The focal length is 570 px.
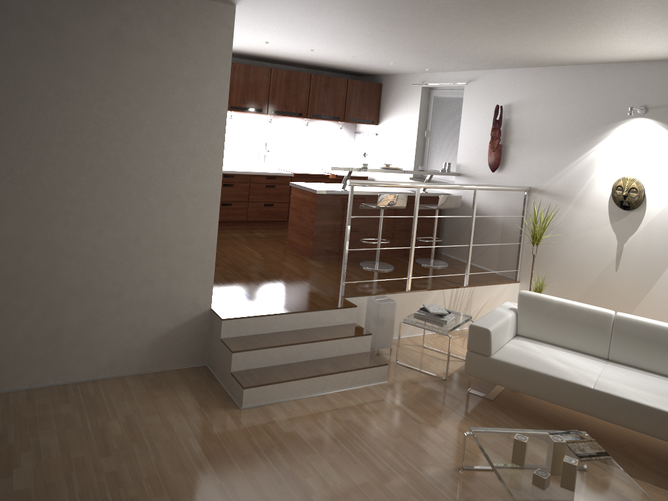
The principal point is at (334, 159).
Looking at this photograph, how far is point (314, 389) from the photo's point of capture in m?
4.14

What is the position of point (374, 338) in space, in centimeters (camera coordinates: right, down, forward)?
(35, 156, 495)

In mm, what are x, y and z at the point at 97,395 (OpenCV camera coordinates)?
(-1599, 1600, 3863)

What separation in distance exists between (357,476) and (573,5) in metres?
3.00

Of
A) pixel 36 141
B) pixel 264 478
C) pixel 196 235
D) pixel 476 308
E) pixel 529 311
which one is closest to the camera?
pixel 264 478

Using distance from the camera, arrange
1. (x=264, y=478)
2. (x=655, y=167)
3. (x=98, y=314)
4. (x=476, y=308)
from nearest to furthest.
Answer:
(x=264, y=478) < (x=98, y=314) < (x=655, y=167) < (x=476, y=308)

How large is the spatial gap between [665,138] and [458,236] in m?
2.77

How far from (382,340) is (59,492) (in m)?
2.77

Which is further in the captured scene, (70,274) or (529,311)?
(529,311)

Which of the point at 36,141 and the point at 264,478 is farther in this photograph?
the point at 36,141

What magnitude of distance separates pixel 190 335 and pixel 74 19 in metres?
2.45

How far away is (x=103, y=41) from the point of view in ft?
12.8

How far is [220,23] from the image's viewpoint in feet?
14.1

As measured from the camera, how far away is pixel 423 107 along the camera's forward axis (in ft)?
26.0

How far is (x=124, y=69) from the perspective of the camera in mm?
3985

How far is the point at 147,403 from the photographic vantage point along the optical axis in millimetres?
3819

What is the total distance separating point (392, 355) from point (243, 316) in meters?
1.47

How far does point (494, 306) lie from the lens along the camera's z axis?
6.11 meters

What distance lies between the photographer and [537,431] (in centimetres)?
342

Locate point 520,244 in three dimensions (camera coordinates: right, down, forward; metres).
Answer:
(2.04, 0.94, 6.25)

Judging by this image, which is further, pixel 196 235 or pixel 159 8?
pixel 196 235

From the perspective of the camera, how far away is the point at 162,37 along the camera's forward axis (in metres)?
4.10

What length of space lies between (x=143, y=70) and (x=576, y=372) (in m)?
3.72
